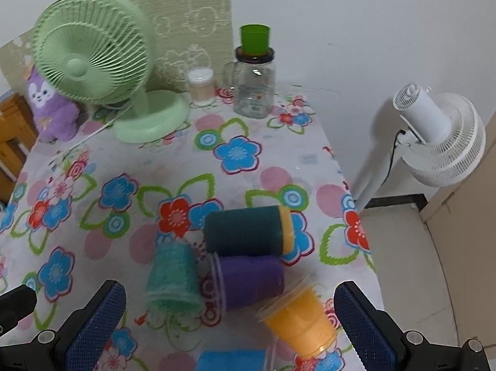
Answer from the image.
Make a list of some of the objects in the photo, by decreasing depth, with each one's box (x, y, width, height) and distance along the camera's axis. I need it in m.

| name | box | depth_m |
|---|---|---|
| small jar | [187, 68, 28, 38] | 0.483 |
| purple plush toy | [27, 66, 52, 76] | 0.449 |
| glass mason jar | [223, 47, 53, 72] | 0.413 |
| green plastic cup | [240, 24, 30, 32] | 0.349 |
| dark green cylinder | [203, 206, 81, 50] | 0.303 |
| purple plastic cup | [210, 253, 75, 59] | 0.258 |
| teal plastic cup | [146, 241, 58, 74] | 0.258 |
| orange plastic cup | [257, 279, 81, 79] | 0.239 |

